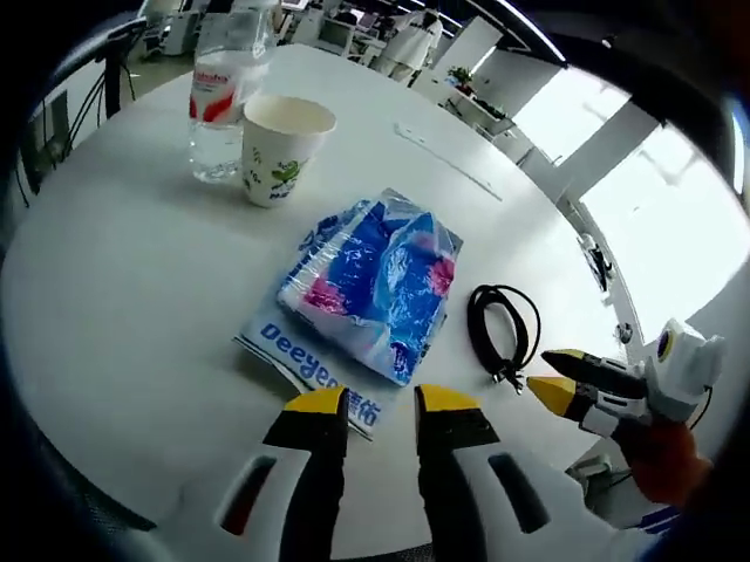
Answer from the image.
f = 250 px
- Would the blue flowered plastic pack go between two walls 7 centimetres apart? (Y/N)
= N
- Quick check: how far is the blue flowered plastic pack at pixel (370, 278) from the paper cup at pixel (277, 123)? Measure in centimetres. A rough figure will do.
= 15
